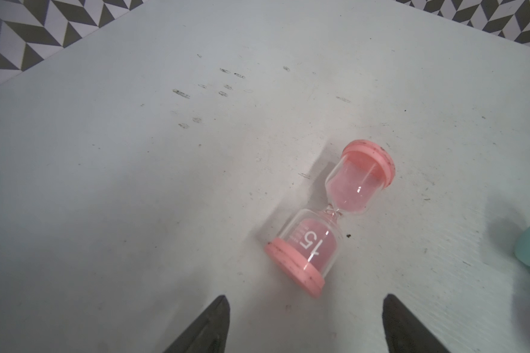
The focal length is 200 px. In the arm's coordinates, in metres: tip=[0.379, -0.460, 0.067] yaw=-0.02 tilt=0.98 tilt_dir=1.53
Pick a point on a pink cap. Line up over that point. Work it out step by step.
Pink cap: at (293, 263)
Where the gripper would land: (292, 298)
Offset right in the image ~ 0.001 m
Offset up in the image ~ 0.016 m
Image right, in the arm's axes = (cos(yaw), sin(yaw)) = (cos(-0.02), sin(-0.02)) = (1.000, -0.020)
Image up, in the arm's axes = (-sin(yaw), cos(yaw)) = (0.020, 1.000)
Move = offset right * image right + offset up * image up = 0.001 * (1.000, -0.020) + 0.016 * (0.020, 1.000) = (0.001, 0.016) m
Target = tip + move = (0.379, -0.460) + (0.001, 0.016) = (0.380, -0.444) m
Length of the move = sqrt(0.001**2 + 0.016**2) = 0.016 m
Lined up before the move (within 0.02 m)? 0.016 < 0.02, so yes
